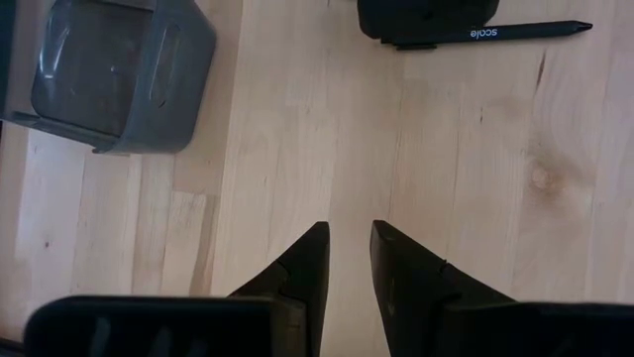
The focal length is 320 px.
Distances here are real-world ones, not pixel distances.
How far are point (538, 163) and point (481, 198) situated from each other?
0.152 ft

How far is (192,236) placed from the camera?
276 mm

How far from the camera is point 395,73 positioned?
0.814 feet

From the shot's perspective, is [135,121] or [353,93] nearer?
[135,121]

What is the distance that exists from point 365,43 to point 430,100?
0.226 feet

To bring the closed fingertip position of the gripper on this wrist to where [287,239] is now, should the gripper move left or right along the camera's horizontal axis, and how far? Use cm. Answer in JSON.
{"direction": "left", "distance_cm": 3.6}

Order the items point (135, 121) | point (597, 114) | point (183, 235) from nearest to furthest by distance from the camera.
1. point (135, 121)
2. point (597, 114)
3. point (183, 235)

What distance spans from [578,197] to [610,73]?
0.09 m

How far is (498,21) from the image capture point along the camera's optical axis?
9.27 inches

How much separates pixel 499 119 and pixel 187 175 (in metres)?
0.25

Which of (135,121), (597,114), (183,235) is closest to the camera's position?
(135,121)

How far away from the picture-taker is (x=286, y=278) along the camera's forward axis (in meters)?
0.07

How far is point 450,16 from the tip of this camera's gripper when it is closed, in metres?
0.11

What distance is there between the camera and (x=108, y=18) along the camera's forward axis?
0.962ft

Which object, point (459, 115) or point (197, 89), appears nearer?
point (459, 115)

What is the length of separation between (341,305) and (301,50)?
0.21 m

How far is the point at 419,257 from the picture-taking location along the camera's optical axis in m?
0.08

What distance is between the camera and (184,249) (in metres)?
0.28

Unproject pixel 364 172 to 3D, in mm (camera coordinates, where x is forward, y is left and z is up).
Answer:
(252, -35, 7)

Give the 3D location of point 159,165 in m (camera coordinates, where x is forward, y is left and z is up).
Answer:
(0.283, 0.141, 0.015)

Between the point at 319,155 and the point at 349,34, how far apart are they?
9.9 cm

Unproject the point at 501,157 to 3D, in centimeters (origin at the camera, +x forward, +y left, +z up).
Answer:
(23.3, -13.4, 1.8)

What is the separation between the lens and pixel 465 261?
236 mm

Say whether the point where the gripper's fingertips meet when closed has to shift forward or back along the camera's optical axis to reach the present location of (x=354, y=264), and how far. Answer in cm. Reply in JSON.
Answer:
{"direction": "forward", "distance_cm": 14.2}

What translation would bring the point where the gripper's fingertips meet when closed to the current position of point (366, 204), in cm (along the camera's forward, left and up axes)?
(14.1, -2.6, 0.1)

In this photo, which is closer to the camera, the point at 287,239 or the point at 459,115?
the point at 459,115

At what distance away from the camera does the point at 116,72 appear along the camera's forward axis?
0.954 feet
